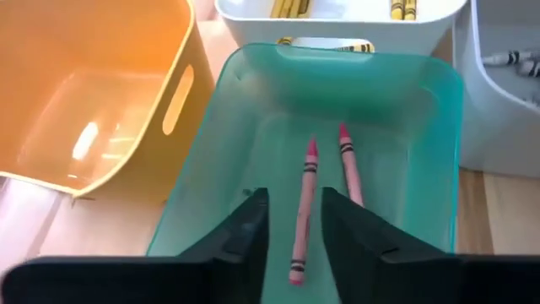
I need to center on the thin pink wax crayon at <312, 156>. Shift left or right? right
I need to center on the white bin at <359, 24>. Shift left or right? right
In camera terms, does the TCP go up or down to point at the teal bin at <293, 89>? up
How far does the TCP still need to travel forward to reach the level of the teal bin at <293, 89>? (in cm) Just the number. 9.7
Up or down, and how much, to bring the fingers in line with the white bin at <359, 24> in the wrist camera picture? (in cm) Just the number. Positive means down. -7.0
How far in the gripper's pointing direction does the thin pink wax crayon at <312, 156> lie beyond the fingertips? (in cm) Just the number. 8.9
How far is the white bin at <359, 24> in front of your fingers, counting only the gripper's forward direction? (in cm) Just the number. 5.8
